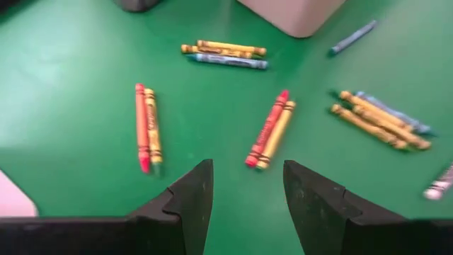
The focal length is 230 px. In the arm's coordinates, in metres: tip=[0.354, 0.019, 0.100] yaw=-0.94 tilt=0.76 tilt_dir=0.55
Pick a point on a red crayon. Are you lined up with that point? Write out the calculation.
Red crayon: at (282, 98)
Going straight down, the gripper lands at: (232, 197)
Error right in the image: about 0.052 m
Error up in the image: about 0.097 m
Image right, in the arm's axes = (cos(yaw), sin(yaw)) = (cos(-0.94), sin(-0.94)) = (0.590, -0.808)
Image up, in the arm's axes = (-sin(yaw), cos(yaw)) = (0.808, 0.590)
Move = error right * image right + error up * image up = 0.052 * (0.590, -0.808) + 0.097 * (0.808, 0.590) = (0.109, 0.015) m
Goal = tip + move = (0.354, 0.019) + (0.109, 0.015) = (0.463, 0.034) m
Distance to move = sqrt(0.109^2 + 0.015^2) = 0.110 m
Lined up (within 0.02 m)? 0.110 >= 0.02, so no
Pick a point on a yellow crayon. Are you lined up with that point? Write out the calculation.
Yellow crayon: at (277, 132)
Going straight down, the gripper lands at: (232, 197)
Error right in the image: about 0.044 m
Error up in the image: about 0.061 m
Image right, in the arm's axes = (cos(yaw), sin(yaw)) = (cos(-0.94), sin(-0.94)) = (0.590, -0.808)
Image up, in the arm's axes = (-sin(yaw), cos(yaw)) = (0.808, 0.590)
Move = error right * image right + error up * image up = 0.044 * (0.590, -0.808) + 0.061 * (0.808, 0.590) = (0.075, 0.000) m
Goal = tip + move = (0.354, 0.019) + (0.075, 0.000) = (0.429, 0.019) m
Distance to move = sqrt(0.075^2 + 0.000^2) = 0.075 m
Lined up (within 0.02 m)? 0.075 >= 0.02, so no
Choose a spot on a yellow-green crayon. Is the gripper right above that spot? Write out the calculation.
Yellow-green crayon: at (151, 112)
Going straight down, the gripper lands at: (232, 197)
Error right in the image: about -0.078 m
Error up in the image: about 0.078 m
Image right, in the arm's axes = (cos(yaw), sin(yaw)) = (cos(-0.94), sin(-0.94)) = (0.590, -0.808)
Image up, in the arm's axes = (-sin(yaw), cos(yaw)) = (0.808, 0.590)
Move = error right * image right + error up * image up = -0.078 * (0.590, -0.808) + 0.078 * (0.808, 0.590) = (0.017, 0.109) m
Goal = tip + move = (0.354, 0.019) + (0.017, 0.109) = (0.371, 0.128) m
Distance to move = sqrt(0.017^2 + 0.109^2) = 0.110 m
Lined up (within 0.02 m)? 0.110 >= 0.02, so no
